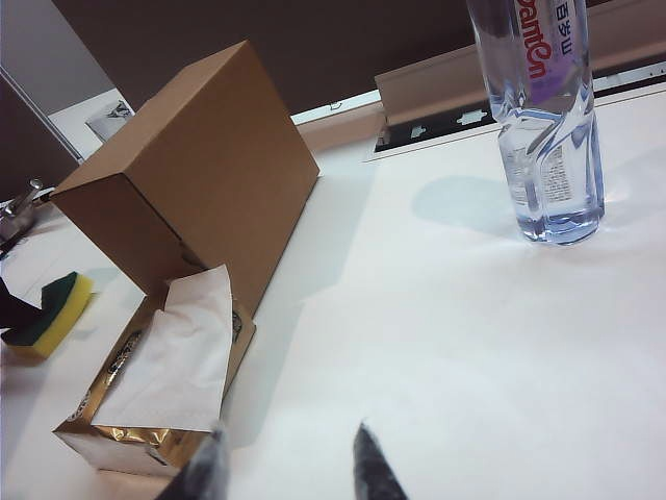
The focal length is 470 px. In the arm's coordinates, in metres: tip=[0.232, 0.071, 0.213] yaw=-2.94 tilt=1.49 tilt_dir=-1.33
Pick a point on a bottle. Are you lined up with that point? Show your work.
Bottle: pixel (541, 126)
Where the gripper would land, going straight down: below the image
Error right in the image ≈ 0.109 m
Error up in the image ≈ 0.232 m
Image right, in the arm's axes = (cos(yaw), sin(yaw)) = (cos(-2.94), sin(-2.94)) = (-0.980, -0.200)
Image up, in the arm's axes = (-sin(yaw), cos(yaw)) = (0.200, -0.980)
Move = error right × image right + error up × image up = 0.109 × (-0.980, -0.200) + 0.232 × (0.200, -0.980) = (-0.060, -0.249) m
New position = tip + move = (0.232, 0.071) + (-0.060, -0.249) = (0.172, -0.178) m
Length of the move = √((-0.060)² + (-0.249)²) = 0.256 m
Lined up (within 0.02 m)? 0.256 ≥ 0.02, so no
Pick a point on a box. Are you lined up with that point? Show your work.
Box: pixel (197, 199)
Where the gripper would land, going straight down: below the image
Error right in the image ≈ -0.150 m
Error up in the image ≈ 0.281 m
Image right, in the arm's axes = (cos(yaw), sin(yaw)) = (cos(-2.94), sin(-2.94)) = (-0.980, -0.200)
Image up, in the arm's axes = (-sin(yaw), cos(yaw)) = (0.200, -0.980)
Move = error right × image right + error up × image up = -0.150 × (-0.980, -0.200) + 0.281 × (0.200, -0.980) = (0.203, -0.245) m
New position = tip + move = (0.232, 0.071) + (0.203, -0.245) = (0.435, -0.174) m
Length of the move = √(0.203² + (-0.245)²) = 0.318 m
Lined up (within 0.02 m)? 0.318 ≥ 0.02, so no
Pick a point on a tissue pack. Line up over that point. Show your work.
Tissue pack: pixel (156, 386)
Where the gripper would land, going straight down: below the image
Error right in the image ≈ -0.189 m
Error up in the image ≈ 0.155 m
Image right, in the arm's axes = (cos(yaw), sin(yaw)) = (cos(-2.94), sin(-2.94)) = (-0.980, -0.200)
Image up, in the arm's axes = (-sin(yaw), cos(yaw)) = (0.200, -0.980)
Move = error right × image right + error up × image up = -0.189 × (-0.980, -0.200) + 0.155 × (0.200, -0.980) = (0.216, -0.114) m
New position = tip + move = (0.232, 0.071) + (0.216, -0.114) = (0.448, -0.043) m
Length of the move = √(0.216² + (-0.114)²) = 0.244 m
Already lined up (within 0.02 m)? 0.244 ≥ 0.02, so no
